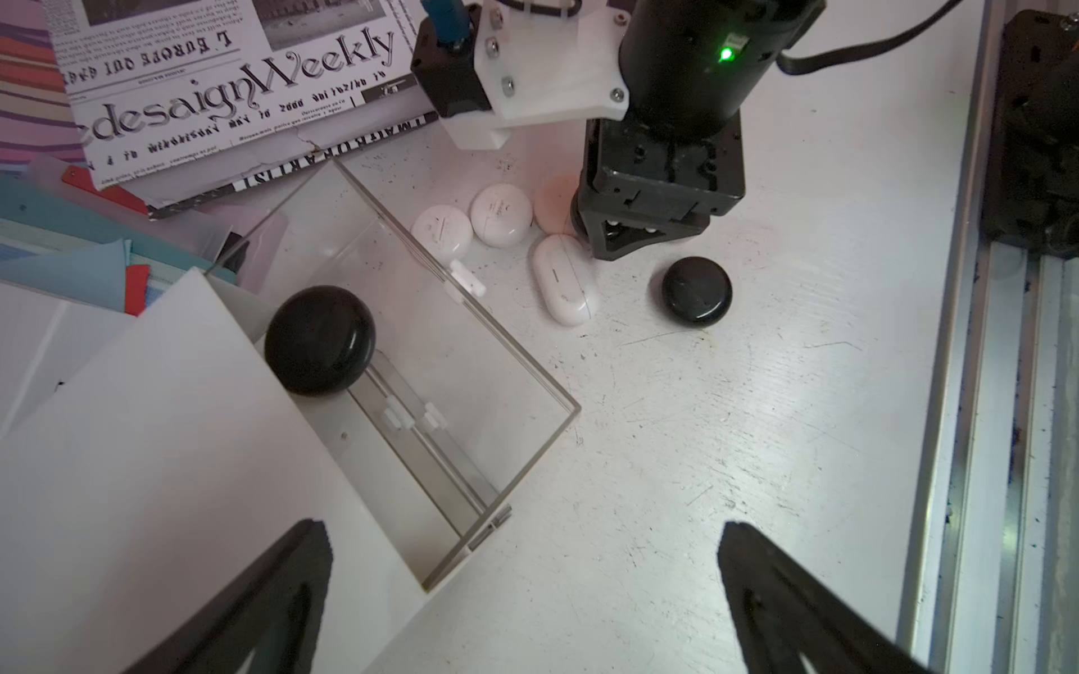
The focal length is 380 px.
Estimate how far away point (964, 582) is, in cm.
21.6
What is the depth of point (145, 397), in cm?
14.1
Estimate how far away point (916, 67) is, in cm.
30.7
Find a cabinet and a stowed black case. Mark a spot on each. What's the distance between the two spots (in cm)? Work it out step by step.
Cabinet: at (175, 467), depth ≈ 13.3 cm
Stowed black case: at (320, 341), depth ≈ 17.0 cm
Offset in the image plane ≈ 5.1 cm
Depth offset = 17.0 - 13.3 = 3.7 cm
Total distance = sqrt(offset in the image plane^2 + depth offset^2) = sqrt(5.1^2 + 3.7^2) = 6.3 cm
